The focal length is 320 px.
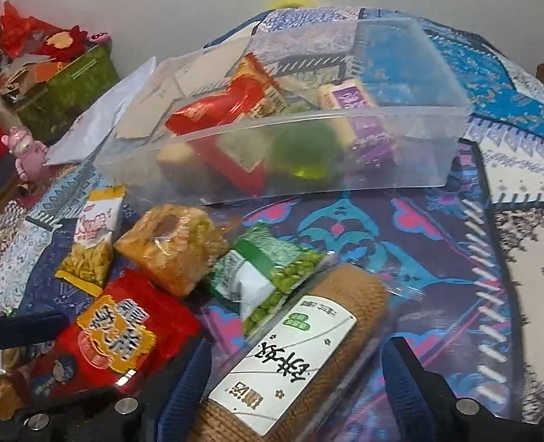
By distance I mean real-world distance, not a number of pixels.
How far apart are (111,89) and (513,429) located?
3.698ft

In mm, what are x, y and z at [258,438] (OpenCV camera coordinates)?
(-6, 68, 85)

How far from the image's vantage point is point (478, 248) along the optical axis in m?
0.162

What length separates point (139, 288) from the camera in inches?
7.04

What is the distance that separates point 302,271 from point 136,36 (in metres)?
1.702

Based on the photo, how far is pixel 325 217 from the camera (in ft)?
0.670

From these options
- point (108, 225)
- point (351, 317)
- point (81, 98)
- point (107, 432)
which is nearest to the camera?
point (107, 432)

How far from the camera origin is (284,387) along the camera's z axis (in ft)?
0.321

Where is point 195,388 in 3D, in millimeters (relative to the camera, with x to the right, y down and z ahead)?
(-25, 52, 90)

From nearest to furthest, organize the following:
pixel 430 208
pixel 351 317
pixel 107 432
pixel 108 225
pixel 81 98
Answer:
pixel 107 432, pixel 351 317, pixel 430 208, pixel 108 225, pixel 81 98

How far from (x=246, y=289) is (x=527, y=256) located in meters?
0.166

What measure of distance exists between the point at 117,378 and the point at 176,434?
82mm

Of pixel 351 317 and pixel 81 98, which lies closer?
pixel 351 317

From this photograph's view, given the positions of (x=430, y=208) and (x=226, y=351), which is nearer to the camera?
(x=226, y=351)

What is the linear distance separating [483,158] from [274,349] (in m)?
0.217

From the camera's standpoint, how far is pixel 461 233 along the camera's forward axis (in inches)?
6.81

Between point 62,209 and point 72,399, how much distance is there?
1.173 ft

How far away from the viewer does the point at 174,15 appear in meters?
1.237

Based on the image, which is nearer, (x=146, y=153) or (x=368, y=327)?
(x=368, y=327)

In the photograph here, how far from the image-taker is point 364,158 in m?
0.194

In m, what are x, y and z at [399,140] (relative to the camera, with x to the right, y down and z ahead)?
(0.075, -0.050, 0.178)

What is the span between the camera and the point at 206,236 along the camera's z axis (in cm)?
17.3

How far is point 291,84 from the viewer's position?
0.337m
